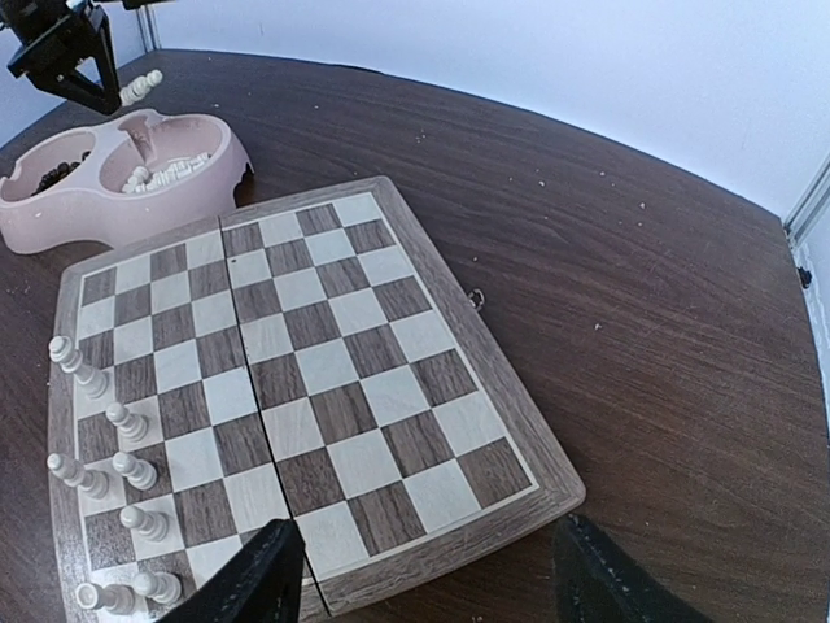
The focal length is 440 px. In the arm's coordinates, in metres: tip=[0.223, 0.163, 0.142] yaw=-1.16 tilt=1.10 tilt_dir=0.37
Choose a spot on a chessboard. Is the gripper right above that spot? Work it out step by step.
Chessboard: pixel (318, 379)
Where the gripper would land: (412, 578)
Gap right in the image ≈ -0.052 m
Gap up in the image ≈ 0.106 m
Image right, in the arm's axes = (cos(yaw), sin(yaw)) = (cos(-1.16), sin(-1.16)) = (0.399, -0.917)
Image up, in the arm's axes = (-sin(yaw), cos(yaw)) = (0.917, 0.399)
Move = gap right × image right + gap up × image up = -0.052 × (0.399, -0.917) + 0.106 × (0.917, 0.399) = (0.076, 0.090) m
New position = tip + move = (0.223, 0.163) + (0.076, 0.090) = (0.299, 0.253) m
Length of the move = √(0.076² + 0.090²) = 0.118 m
Lined up (within 0.02 m)? 0.118 ≥ 0.02, so no
